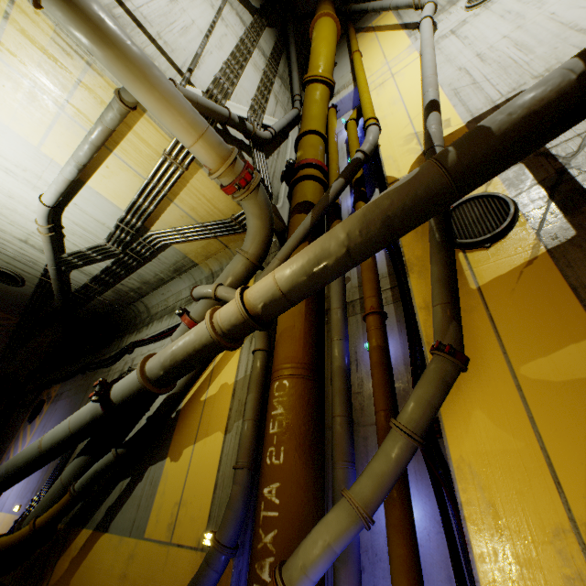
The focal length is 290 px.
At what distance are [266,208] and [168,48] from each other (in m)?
3.32

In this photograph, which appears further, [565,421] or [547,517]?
[565,421]

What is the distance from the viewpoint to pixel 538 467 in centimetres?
216

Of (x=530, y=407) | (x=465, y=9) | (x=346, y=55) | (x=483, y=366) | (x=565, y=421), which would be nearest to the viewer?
(x=565, y=421)

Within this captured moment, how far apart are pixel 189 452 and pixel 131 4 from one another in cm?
724

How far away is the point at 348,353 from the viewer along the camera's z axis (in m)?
3.89

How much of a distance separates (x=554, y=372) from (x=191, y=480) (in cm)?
450

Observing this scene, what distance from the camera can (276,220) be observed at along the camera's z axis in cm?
613

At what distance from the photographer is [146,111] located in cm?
451

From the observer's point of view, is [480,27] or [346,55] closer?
[480,27]

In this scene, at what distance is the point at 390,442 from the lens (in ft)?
8.18

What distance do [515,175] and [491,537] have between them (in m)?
3.73

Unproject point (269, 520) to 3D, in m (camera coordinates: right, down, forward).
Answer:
(-0.23, 2.26, 2.91)

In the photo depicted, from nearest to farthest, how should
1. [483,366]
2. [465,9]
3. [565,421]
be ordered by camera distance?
[565,421], [483,366], [465,9]

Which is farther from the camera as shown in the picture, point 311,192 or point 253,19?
point 253,19

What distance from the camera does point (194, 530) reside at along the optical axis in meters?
3.72

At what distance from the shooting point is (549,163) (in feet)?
11.1

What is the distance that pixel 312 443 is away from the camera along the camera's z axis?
334 centimetres

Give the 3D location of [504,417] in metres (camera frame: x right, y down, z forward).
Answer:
(1.75, 1.04, 2.43)

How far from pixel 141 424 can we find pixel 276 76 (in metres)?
10.6

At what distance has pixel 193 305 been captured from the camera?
283 inches

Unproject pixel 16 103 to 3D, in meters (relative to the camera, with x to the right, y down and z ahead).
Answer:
(-4.29, -2.95, 4.54)

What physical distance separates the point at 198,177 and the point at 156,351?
168 inches
